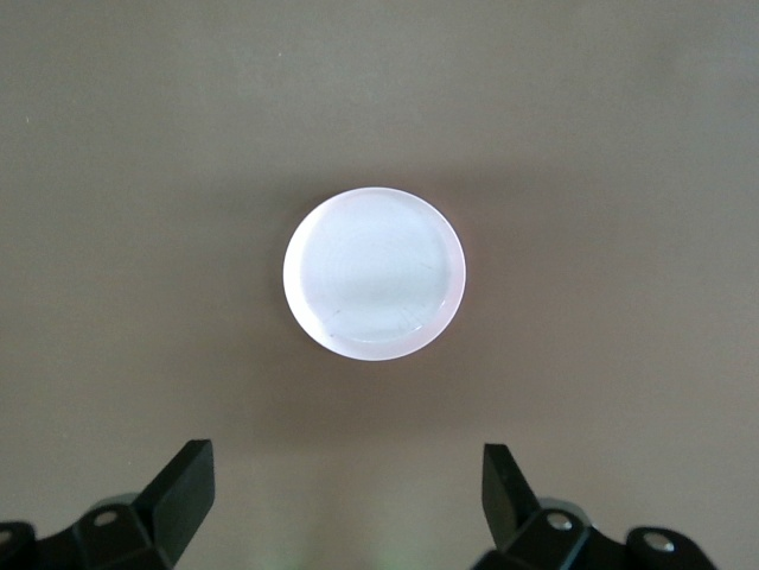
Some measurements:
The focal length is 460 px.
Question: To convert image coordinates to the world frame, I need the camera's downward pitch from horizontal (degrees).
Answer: 71

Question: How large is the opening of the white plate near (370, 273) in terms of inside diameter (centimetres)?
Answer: 18

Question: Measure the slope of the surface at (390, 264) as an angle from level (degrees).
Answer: 1

